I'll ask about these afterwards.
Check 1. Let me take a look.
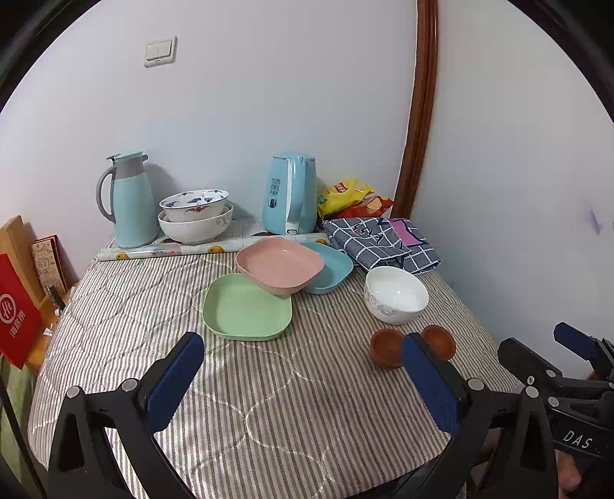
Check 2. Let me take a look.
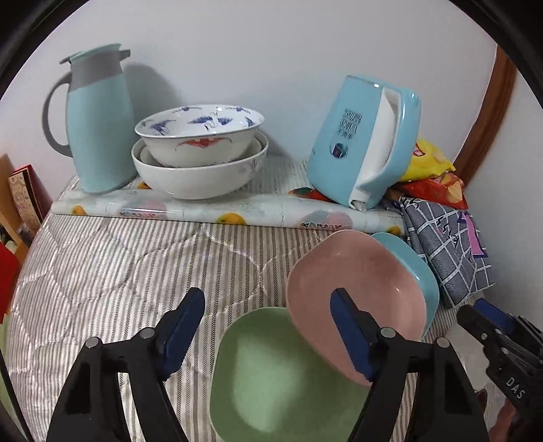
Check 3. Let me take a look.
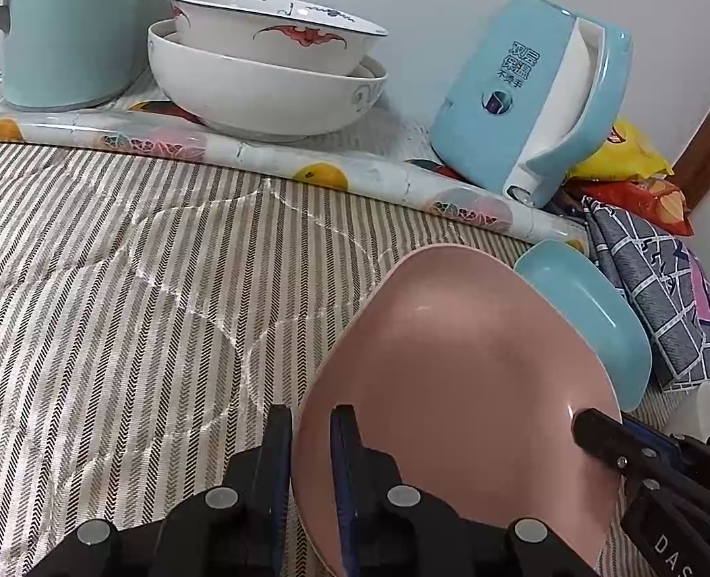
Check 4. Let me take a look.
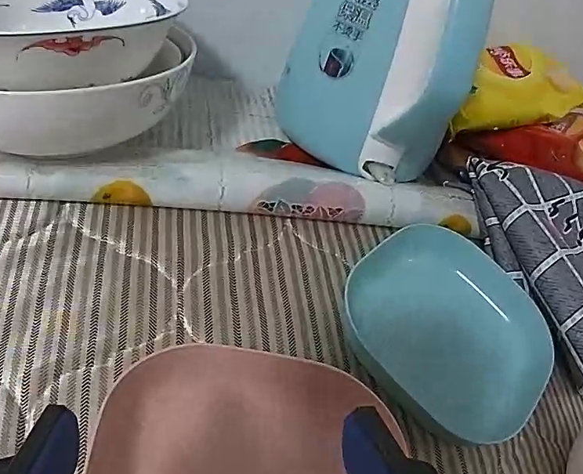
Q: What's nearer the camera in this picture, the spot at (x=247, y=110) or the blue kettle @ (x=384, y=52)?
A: The blue kettle @ (x=384, y=52).
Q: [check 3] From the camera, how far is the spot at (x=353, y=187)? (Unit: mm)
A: Approximately 289 mm.
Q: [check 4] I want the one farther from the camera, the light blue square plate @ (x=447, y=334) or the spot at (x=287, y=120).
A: The spot at (x=287, y=120).
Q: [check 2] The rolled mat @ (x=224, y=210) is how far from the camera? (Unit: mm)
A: Approximately 250 mm.
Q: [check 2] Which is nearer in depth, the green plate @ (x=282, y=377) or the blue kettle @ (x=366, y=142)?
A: The green plate.
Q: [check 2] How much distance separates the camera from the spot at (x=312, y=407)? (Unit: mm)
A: Approximately 143 mm.
